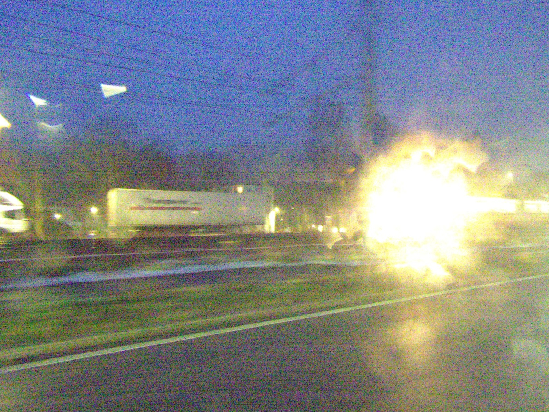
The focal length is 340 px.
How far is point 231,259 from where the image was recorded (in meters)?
8.83

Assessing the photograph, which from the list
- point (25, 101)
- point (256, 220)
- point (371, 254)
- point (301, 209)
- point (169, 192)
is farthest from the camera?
point (301, 209)

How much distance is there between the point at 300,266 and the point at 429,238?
18.8 feet

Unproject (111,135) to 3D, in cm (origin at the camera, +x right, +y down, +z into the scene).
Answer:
(-1711, -714, 3547)

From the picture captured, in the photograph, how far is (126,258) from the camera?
788 cm

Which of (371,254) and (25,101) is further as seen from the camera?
(371,254)

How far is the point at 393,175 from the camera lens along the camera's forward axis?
5389 centimetres

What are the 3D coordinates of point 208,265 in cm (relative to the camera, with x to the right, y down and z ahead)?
(-159, 139, 817)

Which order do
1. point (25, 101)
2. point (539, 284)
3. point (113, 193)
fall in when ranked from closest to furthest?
point (25, 101) → point (539, 284) → point (113, 193)

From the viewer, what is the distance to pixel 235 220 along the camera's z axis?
103 ft

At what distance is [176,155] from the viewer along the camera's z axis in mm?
39791

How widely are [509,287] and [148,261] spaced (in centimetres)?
782

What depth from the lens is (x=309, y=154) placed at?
50.1 metres

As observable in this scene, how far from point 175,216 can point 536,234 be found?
24.6 metres

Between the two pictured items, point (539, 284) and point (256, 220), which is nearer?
point (539, 284)

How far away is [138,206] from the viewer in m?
27.0

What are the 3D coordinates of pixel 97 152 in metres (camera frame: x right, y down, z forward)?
(-16.77, -4.84, 31.98)

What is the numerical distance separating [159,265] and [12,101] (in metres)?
4.04

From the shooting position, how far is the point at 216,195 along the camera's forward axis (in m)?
30.5

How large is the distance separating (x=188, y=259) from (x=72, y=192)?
30.8 metres

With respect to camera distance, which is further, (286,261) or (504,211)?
(504,211)

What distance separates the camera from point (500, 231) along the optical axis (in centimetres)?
1594

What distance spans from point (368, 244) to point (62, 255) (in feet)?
29.8
